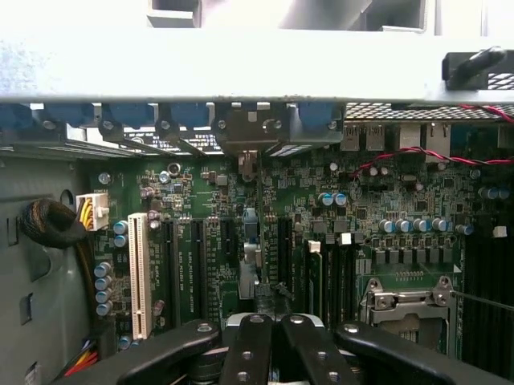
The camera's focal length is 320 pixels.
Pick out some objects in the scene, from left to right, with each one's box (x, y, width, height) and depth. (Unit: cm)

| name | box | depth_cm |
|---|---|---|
| black cable bundle | [20, 198, 67, 51] | 16.2 |
| white power connector | [76, 193, 33, 38] | 20.8 |
| green computer motherboard | [88, 146, 419, 192] | 22.8 |
| blue capacitor | [94, 261, 18, 17] | 21.7 |
| blue capacitor | [94, 275, 18, 15] | 21.6 |
| blue capacitor | [96, 301, 16, 15] | 21.8 |
| blue capacitor | [96, 288, 16, 15] | 21.7 |
| blue capacitor | [112, 221, 16, 14] | 21.6 |
| blue capacitor | [113, 235, 15, 13] | 21.6 |
| blue capacitor | [118, 335, 15, 16] | 22.1 |
| white expansion slot | [128, 213, 25, 126] | 21.2 |
| black RAM slot | [161, 221, 21, 107] | 22.7 |
| black RAM slot | [191, 220, 17, 99] | 22.2 |
| black RAM slot | [220, 218, 19, 49] | 22.3 |
| black RAM slot | [277, 217, 15, 73] | 22.5 |
| blue capacitor | [318, 192, 16, 14] | 22.2 |
| black RAM slot | [329, 245, 14, 85] | 22.9 |
| blue capacitor | [332, 192, 16, 14] | 22.3 |
| black RAM slot | [340, 247, 17, 74] | 23.1 |

